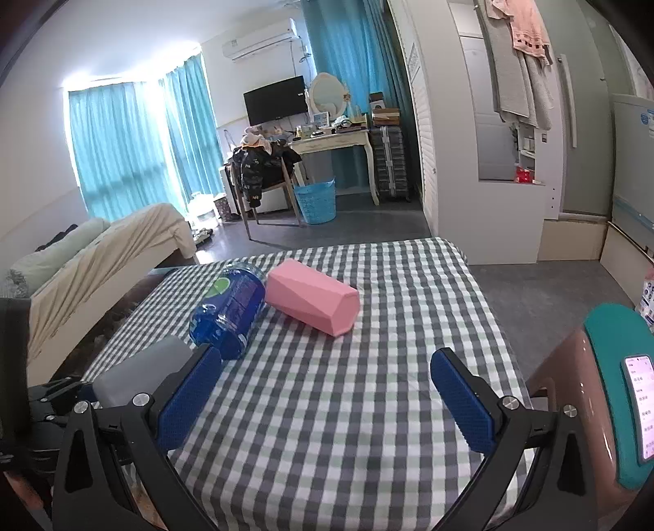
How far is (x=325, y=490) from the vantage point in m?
0.129

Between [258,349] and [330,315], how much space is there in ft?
0.320

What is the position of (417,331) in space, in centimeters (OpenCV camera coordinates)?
(9.5, 5.9, 24.6)

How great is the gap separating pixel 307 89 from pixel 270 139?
0.882m

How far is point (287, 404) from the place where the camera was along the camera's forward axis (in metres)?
0.201

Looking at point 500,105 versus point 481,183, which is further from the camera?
point 481,183

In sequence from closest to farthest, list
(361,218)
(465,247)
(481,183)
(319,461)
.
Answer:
(319,461), (481,183), (465,247), (361,218)

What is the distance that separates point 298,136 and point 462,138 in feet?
5.894

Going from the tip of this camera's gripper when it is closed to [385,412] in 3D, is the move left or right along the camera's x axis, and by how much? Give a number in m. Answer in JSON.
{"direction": "right", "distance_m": 0.047}

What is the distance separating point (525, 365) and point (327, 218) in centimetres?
178.0

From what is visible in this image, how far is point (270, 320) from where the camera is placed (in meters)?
0.307

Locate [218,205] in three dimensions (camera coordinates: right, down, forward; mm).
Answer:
(-1303, -826, 2752)

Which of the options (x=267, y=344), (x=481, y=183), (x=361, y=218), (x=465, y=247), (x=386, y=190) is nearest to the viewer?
(x=267, y=344)

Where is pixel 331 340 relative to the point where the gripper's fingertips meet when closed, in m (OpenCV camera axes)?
(0.004, 0.034, 0.133)

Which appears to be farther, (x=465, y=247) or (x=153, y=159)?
(x=153, y=159)

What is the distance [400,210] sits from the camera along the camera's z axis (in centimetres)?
204.3

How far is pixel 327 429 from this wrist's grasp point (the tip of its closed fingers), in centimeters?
9.8

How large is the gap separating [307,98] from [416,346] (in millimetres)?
2700

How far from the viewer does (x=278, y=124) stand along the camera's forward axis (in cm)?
241.9

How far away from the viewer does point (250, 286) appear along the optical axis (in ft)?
0.932

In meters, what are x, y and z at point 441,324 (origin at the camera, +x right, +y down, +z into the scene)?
(0.122, 0.054, 0.245)

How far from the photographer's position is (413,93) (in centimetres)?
137.5

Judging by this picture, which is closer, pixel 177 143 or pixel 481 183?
pixel 481 183

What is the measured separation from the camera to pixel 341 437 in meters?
0.167

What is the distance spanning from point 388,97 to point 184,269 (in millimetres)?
2468

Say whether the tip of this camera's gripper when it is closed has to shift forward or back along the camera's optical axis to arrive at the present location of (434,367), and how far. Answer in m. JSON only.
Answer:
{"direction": "back", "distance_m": 0.030}

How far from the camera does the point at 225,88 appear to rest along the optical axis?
227.8cm
